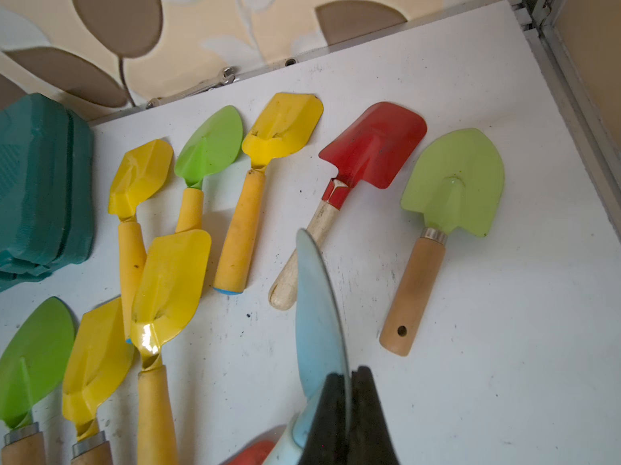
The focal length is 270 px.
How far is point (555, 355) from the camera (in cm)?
18.2
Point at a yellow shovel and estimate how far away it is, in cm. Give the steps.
Position in the image: (282, 128)
Edges: (213, 284), (297, 94)
Span in the image = √((297 - 213)² + (284 - 94)²) = 208 px
Real span ≈ 19.4 cm
Depth = focal length × real span / span in the image = 270 × 19.4 / 208 = 25.2 cm
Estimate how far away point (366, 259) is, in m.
0.227
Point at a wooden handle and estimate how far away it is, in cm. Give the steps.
Position in the image: (413, 292)
Edges: (396, 290), (427, 301)
Span in the image = √((427 - 396)² + (301 - 290)²) = 33 px
Real span ≈ 2.3 cm
Depth = focal length × real span / span in the image = 270 × 2.3 / 33 = 18.8 cm
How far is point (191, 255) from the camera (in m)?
0.220
